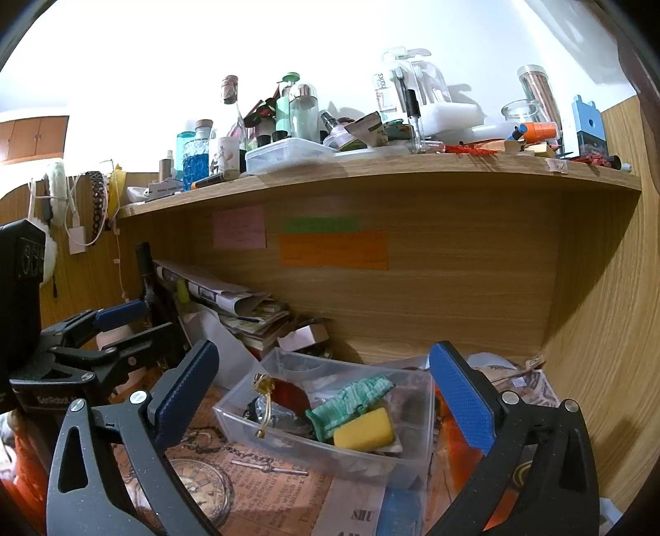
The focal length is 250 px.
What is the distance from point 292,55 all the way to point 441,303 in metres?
0.584

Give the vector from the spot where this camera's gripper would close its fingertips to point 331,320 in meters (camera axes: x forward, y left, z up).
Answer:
(0.364, -0.014, -0.057)

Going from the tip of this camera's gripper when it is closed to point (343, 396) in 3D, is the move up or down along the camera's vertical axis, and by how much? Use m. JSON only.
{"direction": "down", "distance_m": 0.114}

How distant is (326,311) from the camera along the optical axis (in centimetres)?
49.3

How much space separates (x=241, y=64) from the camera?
1.423 ft

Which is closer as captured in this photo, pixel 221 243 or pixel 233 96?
pixel 233 96

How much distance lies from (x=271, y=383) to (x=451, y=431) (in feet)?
0.875

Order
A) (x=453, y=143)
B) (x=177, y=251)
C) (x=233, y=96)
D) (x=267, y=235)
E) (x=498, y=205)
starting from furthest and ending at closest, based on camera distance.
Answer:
(x=177, y=251) > (x=267, y=235) > (x=498, y=205) > (x=233, y=96) > (x=453, y=143)

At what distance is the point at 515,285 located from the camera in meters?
0.343

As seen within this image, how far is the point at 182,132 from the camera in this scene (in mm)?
379

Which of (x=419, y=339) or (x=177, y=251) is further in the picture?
(x=177, y=251)

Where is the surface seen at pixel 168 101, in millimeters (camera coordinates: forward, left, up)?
(534, 475, 523)

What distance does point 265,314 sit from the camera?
46.1 centimetres

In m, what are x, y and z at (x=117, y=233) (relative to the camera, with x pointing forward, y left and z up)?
(0.371, 0.402, 0.077)

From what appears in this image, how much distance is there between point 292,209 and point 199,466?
17.95 inches

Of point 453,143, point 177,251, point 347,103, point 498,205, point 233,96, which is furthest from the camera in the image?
point 177,251

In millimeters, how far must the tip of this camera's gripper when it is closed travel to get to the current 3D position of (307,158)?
152

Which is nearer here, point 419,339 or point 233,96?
point 233,96

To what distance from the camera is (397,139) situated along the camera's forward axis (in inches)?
7.52

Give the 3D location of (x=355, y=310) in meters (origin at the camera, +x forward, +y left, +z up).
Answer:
(0.469, -0.059, -0.069)

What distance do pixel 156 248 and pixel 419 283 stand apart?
1.792 feet

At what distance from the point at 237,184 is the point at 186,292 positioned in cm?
28.4

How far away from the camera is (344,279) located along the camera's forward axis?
0.462 meters

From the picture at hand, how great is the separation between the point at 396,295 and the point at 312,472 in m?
0.315

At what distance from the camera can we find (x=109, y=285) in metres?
0.370

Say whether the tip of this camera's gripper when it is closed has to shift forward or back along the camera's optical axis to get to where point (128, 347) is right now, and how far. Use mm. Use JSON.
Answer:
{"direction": "back", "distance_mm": 23}

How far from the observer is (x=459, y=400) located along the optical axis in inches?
2.97
